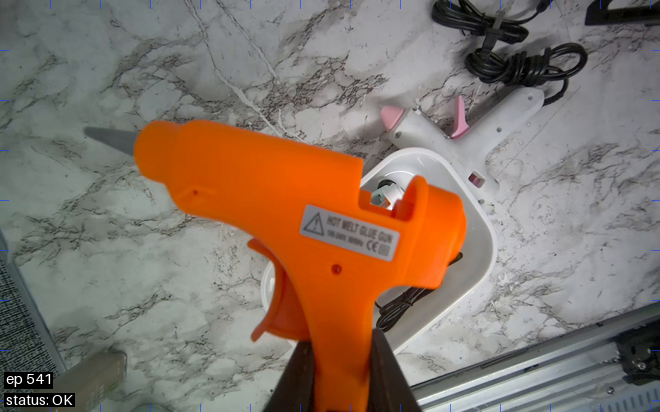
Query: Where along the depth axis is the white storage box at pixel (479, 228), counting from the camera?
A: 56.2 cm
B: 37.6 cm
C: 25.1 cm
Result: C
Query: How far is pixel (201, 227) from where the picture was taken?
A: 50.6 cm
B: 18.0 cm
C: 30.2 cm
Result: C
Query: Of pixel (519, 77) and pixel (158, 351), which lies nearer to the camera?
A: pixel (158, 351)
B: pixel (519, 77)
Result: B
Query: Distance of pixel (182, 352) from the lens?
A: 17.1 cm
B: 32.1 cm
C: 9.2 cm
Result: B
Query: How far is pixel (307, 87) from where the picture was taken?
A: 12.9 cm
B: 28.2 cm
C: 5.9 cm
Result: B
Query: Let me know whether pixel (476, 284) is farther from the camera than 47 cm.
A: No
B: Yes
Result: A
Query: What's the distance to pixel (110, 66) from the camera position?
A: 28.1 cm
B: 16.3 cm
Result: A
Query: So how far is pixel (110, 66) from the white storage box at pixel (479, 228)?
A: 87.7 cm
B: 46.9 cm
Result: B
